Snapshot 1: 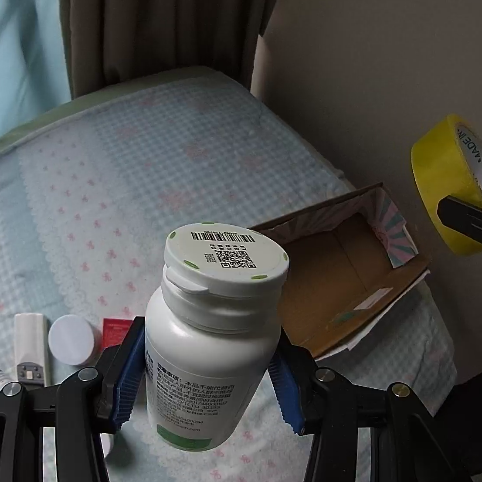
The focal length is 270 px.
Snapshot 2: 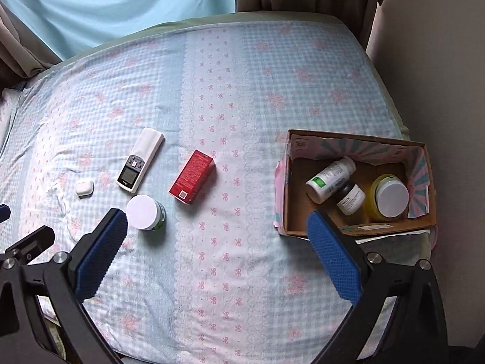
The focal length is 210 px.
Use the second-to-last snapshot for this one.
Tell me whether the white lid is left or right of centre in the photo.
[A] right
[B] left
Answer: [B] left
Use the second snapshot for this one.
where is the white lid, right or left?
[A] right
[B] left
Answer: [A] right
